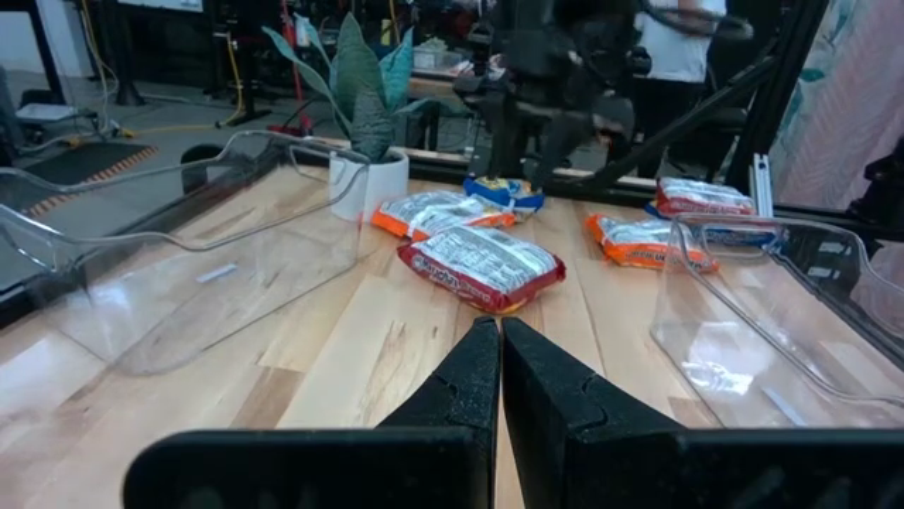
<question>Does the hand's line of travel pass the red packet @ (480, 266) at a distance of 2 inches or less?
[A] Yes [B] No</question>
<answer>B</answer>
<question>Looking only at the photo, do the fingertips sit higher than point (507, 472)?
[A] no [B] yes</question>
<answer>B</answer>
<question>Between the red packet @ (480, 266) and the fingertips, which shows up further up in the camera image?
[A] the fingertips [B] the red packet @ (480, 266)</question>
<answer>B</answer>
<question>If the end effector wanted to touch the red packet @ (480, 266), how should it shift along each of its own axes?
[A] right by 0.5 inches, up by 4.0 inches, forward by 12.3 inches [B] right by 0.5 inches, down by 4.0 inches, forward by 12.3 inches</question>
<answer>B</answer>
